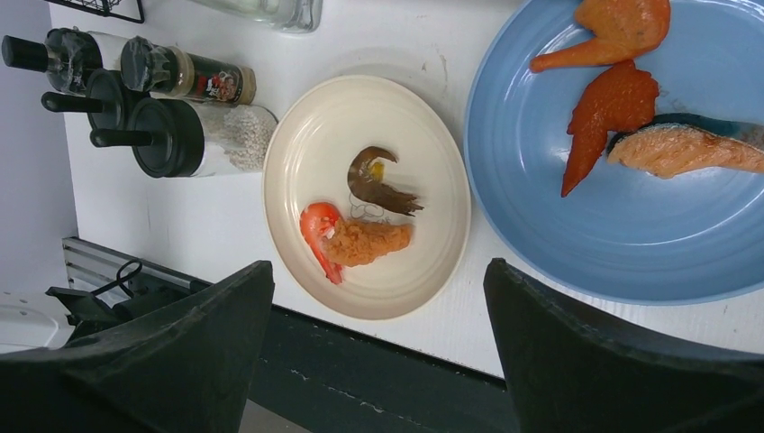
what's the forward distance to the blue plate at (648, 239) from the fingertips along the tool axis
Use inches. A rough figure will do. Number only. 2
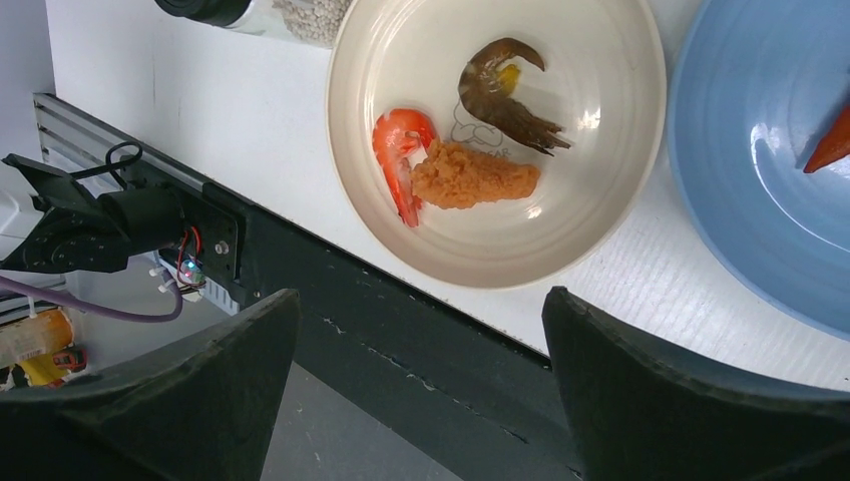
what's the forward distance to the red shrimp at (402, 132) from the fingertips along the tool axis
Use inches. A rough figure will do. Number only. 6
